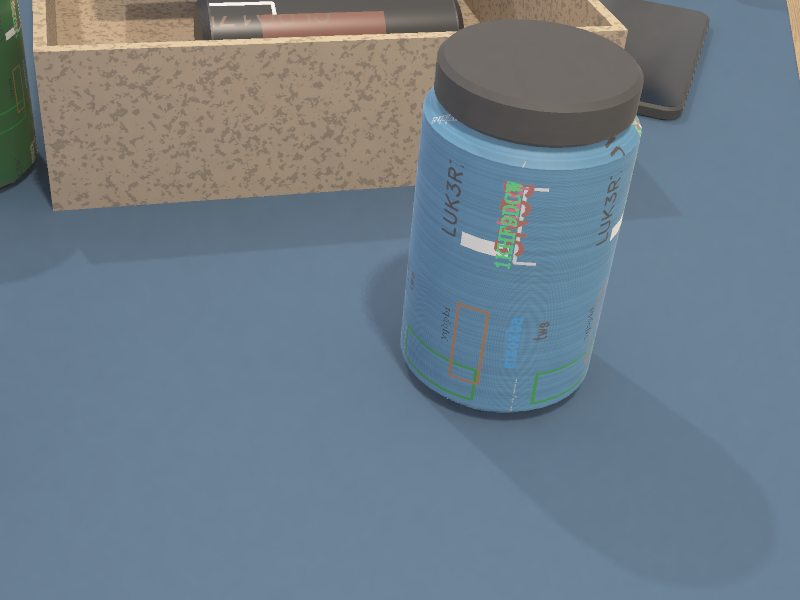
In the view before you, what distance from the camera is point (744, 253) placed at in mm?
513

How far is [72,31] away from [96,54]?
0.197 meters

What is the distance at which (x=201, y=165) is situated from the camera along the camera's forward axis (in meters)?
0.503

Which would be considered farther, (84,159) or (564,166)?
(84,159)

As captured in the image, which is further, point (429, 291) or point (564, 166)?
point (429, 291)

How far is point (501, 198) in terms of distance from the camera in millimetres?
355

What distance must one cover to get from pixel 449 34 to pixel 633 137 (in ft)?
0.520

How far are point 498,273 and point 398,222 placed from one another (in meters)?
0.147

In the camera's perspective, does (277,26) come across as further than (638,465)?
Yes

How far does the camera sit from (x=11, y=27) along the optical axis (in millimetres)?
477

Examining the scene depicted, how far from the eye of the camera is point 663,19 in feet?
2.319

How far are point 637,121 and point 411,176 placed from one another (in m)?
0.177

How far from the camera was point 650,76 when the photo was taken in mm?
638

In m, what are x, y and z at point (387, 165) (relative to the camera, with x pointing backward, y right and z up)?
(-0.528, -0.006, 0.063)

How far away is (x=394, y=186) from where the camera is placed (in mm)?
536

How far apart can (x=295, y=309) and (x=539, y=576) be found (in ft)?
0.510

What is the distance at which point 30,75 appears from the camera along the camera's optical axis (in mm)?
600

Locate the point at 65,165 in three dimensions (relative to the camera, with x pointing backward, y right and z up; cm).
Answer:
(-48.7, -14.4, 5.8)

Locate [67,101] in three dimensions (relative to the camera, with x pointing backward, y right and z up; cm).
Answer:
(-47.0, -13.8, 8.2)

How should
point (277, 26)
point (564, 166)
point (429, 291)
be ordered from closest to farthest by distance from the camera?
1. point (564, 166)
2. point (429, 291)
3. point (277, 26)

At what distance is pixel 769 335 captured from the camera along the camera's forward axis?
18.29 inches

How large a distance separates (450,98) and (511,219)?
0.139ft

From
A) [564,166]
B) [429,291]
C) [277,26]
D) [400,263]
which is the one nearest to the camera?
[564,166]
